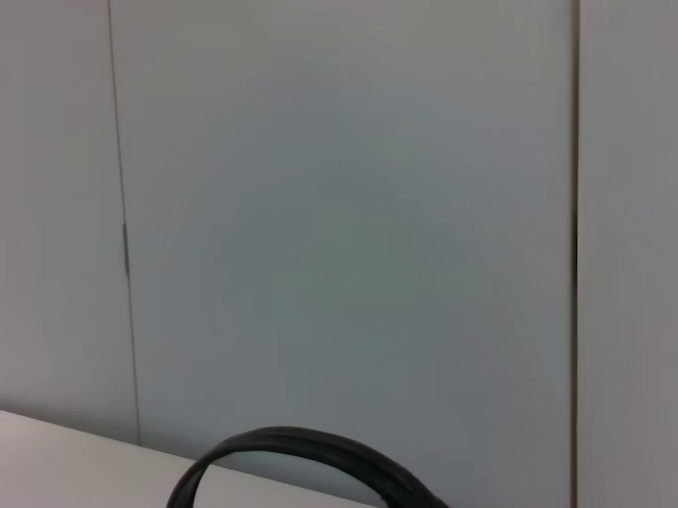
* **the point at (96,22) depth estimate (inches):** 22.5
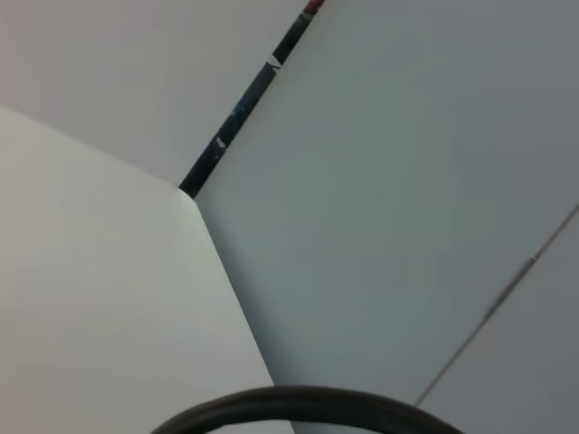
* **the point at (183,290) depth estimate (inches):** 25.6
